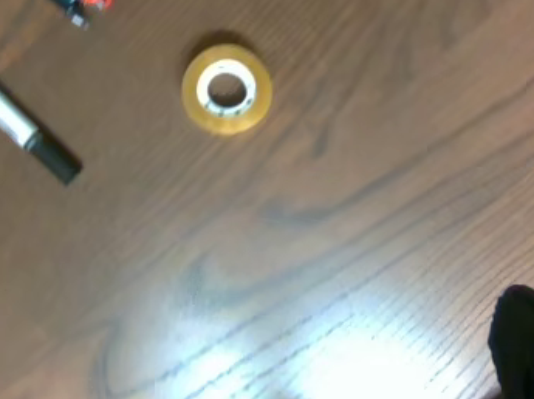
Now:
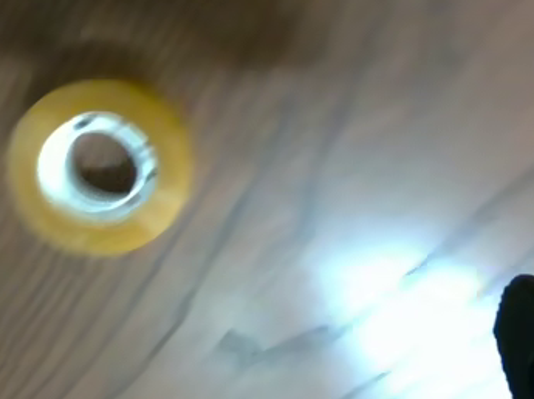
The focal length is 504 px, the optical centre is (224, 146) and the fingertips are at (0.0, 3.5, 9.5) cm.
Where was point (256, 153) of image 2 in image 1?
[303, 103]
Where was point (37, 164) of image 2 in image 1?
[197, 83]
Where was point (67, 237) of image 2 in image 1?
[203, 121]
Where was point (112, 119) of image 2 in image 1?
[238, 68]
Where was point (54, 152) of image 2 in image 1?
[205, 79]
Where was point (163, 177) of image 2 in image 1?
[255, 102]
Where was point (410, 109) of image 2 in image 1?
[384, 96]
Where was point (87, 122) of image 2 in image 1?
[224, 67]
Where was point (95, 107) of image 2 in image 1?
[233, 59]
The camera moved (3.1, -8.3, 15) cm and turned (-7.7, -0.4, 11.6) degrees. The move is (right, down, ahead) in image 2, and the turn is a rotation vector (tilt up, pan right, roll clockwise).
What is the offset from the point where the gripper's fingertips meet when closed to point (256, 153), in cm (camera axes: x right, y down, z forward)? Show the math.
Same point in image 1: (303, 103)
Lens distortion: small
With the camera's turn undone = (303, 103) rotated by (7.7, 0.4, -11.6) degrees = (291, 18)
Parallax in y = 18 - 153 = -135 px
Pixels from centre = 18 - 146 = -128 px
Depth = (focal length · move down - pixels from centre · move ahead) / parallax = (504 · (-8.3) - (-128) · 15) / (-135) = (-4183.2 - (-1920)) / (-135) = -2263.2 / (-135) = 16.8 cm
Right of the camera = (x - centre x) · depth / focal length = (256 - 224) · 16.8 / 504 = 1.1 cm
Down from the camera = (y - centre y) · depth / focal length = (153 - 146) · 16.8 / 504 = 0.2 cm
Offset = (right, down, depth) - fingertips = (1.1, 0.2, 16.8) - (0.0, 3.5, 9.5) = (1.1, -3.3, 7.3) cm
Between the fingers? no
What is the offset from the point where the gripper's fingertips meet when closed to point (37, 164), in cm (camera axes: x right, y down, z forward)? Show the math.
Same point in image 1: (197, 83)
Lens distortion: small
With the camera's turn undone = (197, 83) rotated by (7.7, 0.4, -11.6) degrees = (180, 20)
Parallax in y = 20 - 164 = -144 px
Pixels from centre = 20 - 146 = -126 px
Depth = (focal length · move down - pixels from centre · move ahead) / parallax = (504 · (-8.3) - (-126) · 15) / (-144) = (-4183.2 - (-1890)) / (-144) = -2293.2 / (-144) = 15.9 cm
Right of the camera = (x - centre x) · depth / focal length = (37 - 224) · 15.9 / 504 = -5.9 cm
Down from the camera = (y - centre y) · depth / focal length = (164 - 146) · 15.9 / 504 = 0.6 cm
Offset = (right, down, depth) - fingertips = (-5.9, 0.6, 15.9) - (0.0, 3.5, 9.5) = (-5.9, -2.9, 6.4) cm
Between the fingers? no
